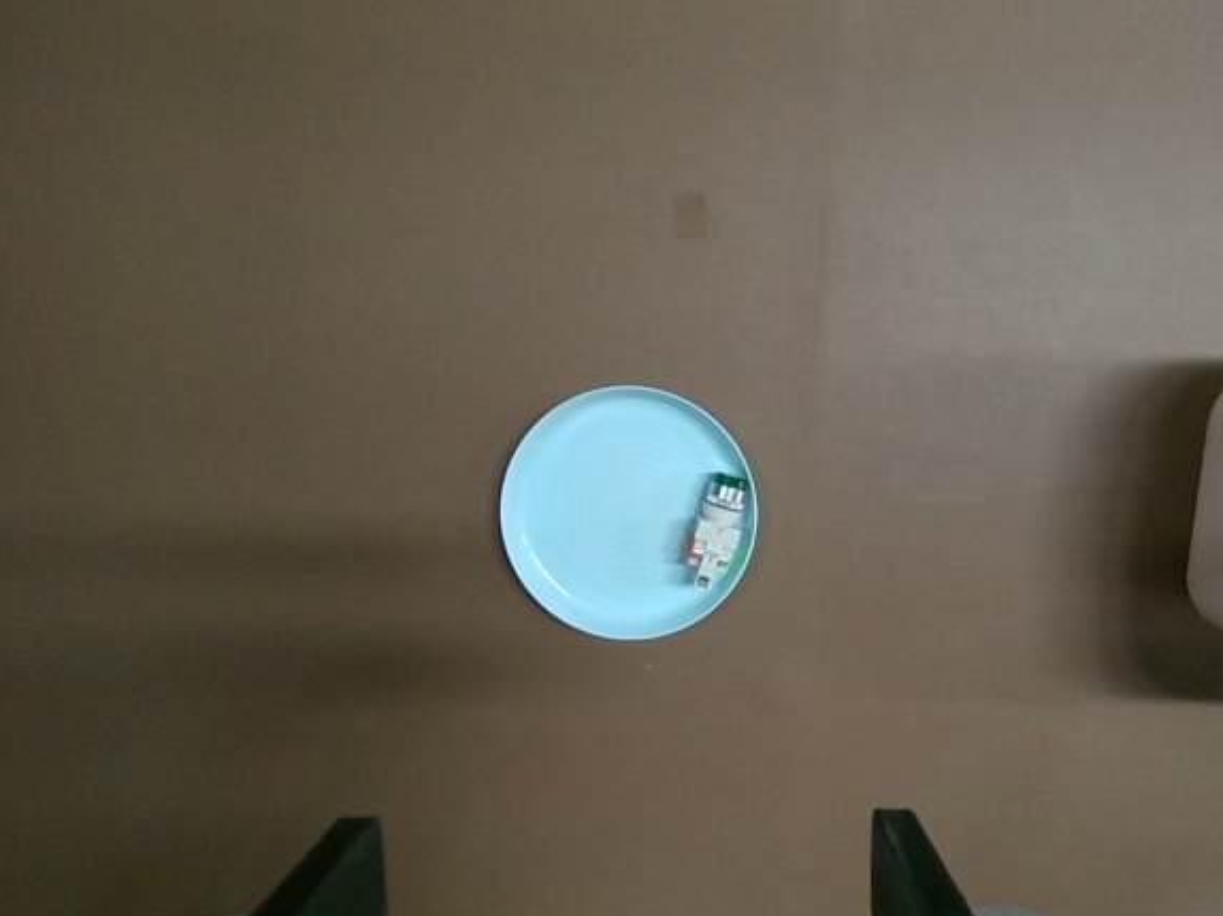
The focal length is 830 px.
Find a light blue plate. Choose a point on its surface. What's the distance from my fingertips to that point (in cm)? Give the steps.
Where the fingertips would meet: at (632, 832), depth ≈ 16.4 cm
Light blue plate: at (604, 488), depth ≈ 59.9 cm
Ahead = object depth - fingertip depth = 59.9 - 16.4 = 43.5 cm
Right of the fingertips ≈ -4.8 cm
Down from the fingertips ≈ -8.5 cm
Straight-line distance = sqrt(ahead^2 + right^2 + down^2) = sqrt(43.5^2 + (-4.8)^2 + (-8.5)^2) = 44.6 cm
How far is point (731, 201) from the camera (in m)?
0.570
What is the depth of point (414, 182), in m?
0.569
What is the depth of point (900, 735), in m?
0.630
